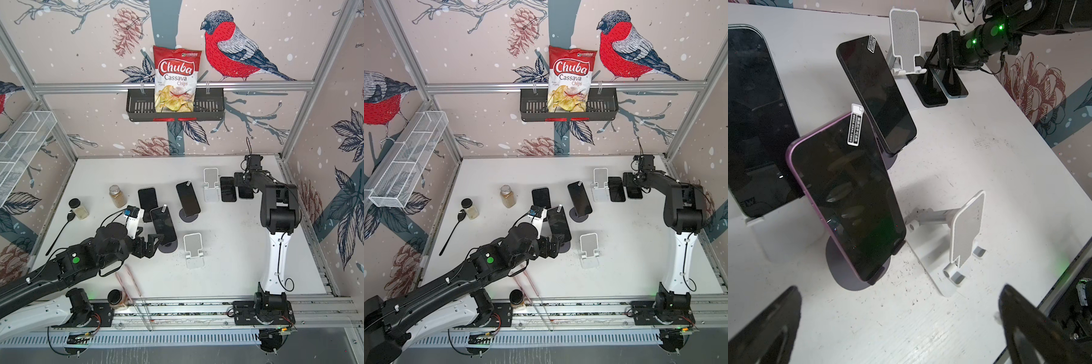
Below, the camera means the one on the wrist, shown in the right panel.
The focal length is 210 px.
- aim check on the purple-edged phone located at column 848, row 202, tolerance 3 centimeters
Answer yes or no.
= no
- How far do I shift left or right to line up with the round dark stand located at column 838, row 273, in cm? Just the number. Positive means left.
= 7.3
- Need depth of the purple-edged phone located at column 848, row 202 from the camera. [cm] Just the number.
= 17.1
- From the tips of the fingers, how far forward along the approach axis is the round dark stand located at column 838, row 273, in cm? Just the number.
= 11.8
